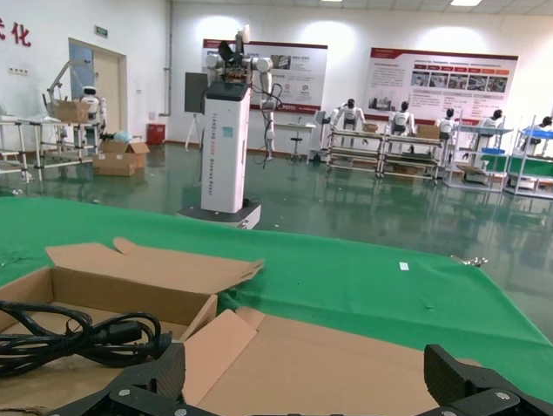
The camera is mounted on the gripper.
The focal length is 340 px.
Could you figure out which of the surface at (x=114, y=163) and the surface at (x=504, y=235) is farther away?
surface at (x=114, y=163)
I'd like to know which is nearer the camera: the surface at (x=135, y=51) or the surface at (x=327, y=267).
surface at (x=327, y=267)
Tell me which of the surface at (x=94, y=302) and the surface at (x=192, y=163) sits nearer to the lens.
surface at (x=94, y=302)
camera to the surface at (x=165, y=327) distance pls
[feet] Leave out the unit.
1.5
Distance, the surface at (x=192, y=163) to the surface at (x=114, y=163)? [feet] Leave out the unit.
4.5
